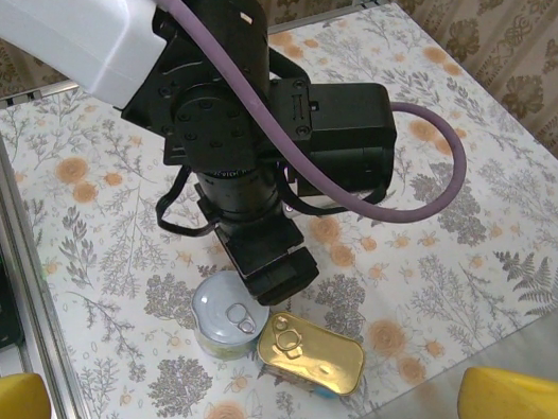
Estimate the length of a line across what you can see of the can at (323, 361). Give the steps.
Physical span ≈ 9.9 cm
Edge pixels: (261, 336), (360, 377)
Apparent span = √((360 - 261)² + (377 - 336)²) = 107 px
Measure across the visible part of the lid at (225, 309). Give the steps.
Physical span ≈ 7.3 cm
Edge pixels: (201, 282), (252, 340)
Apparent span = √((252 - 201)² + (340 - 282)²) = 77 px
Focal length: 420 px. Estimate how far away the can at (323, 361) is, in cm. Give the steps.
Distance = focal length × physical span / apparent span = 420 × 9.9 / 107 = 38.9 cm
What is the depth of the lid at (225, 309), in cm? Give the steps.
Distance = focal length × physical span / apparent span = 420 × 7.3 / 77 = 39.8 cm
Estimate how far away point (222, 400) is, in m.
0.41
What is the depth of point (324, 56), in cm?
67.4
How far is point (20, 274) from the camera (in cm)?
45.8
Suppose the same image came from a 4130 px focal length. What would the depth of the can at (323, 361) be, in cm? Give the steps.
Distance = focal length × physical span / apparent span = 4130 × 9.9 / 107 = 382.1 cm
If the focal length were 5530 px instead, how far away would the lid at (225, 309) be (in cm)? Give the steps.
Distance = focal length × physical span / apparent span = 5530 × 7.3 / 77 = 524.3 cm
